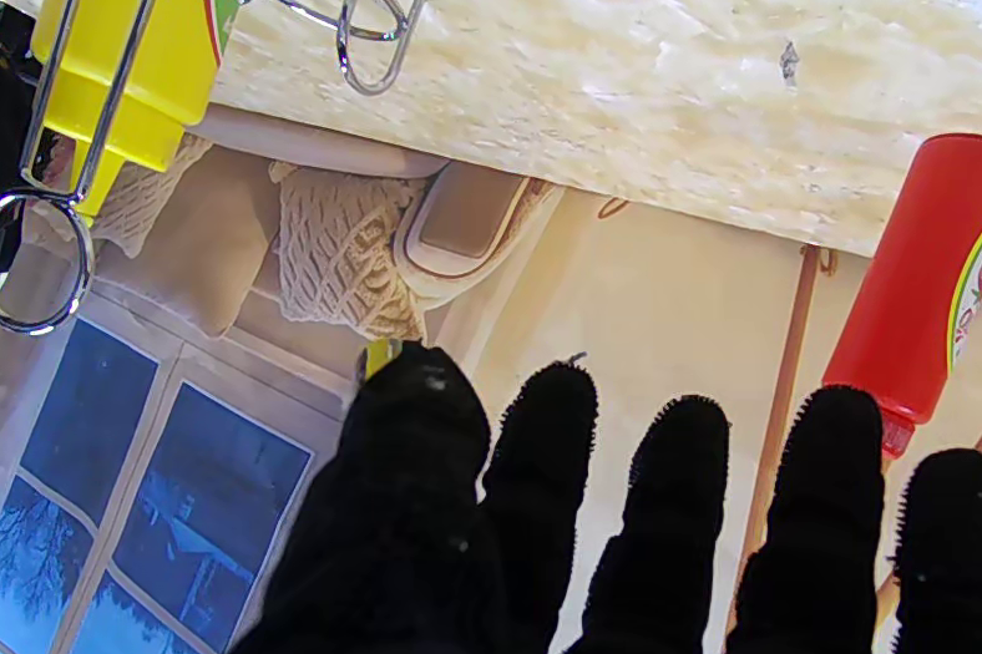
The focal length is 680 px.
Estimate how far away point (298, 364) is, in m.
0.655
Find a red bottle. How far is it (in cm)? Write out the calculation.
Pixel: (929, 267)
Edge pixels: (868, 268), (974, 312)
Size in the image = sqrt((974 - 868)^2 + (312 - 268)^2) = 115 px
True size: about 4.5 cm
Distance = focal length * true size / size in the image = 680 * 4.5 / 115 = 26.6 cm
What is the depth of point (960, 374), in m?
0.462
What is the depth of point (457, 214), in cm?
64.2
